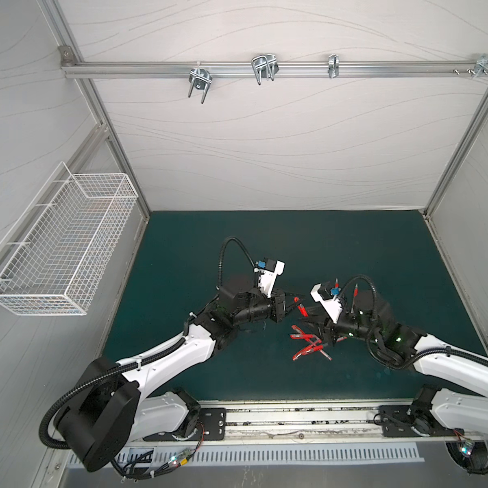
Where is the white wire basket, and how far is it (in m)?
(51, 261), 0.690 m
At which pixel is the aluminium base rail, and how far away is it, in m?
(256, 424), 0.763 m
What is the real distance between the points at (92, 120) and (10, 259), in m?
0.52
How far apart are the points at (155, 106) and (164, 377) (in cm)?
79.4
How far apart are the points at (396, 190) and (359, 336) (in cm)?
73.3
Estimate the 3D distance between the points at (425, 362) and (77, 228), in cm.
85.0
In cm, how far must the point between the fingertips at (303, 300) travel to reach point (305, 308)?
2.3
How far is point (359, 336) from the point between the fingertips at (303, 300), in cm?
16.4
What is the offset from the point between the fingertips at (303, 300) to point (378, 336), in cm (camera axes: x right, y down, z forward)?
14.5, 4.6, -14.4
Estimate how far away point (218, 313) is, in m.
0.65
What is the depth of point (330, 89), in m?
0.89
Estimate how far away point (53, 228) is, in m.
0.71
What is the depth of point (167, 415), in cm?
58.8
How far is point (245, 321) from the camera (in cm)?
68.0
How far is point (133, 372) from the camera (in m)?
0.45
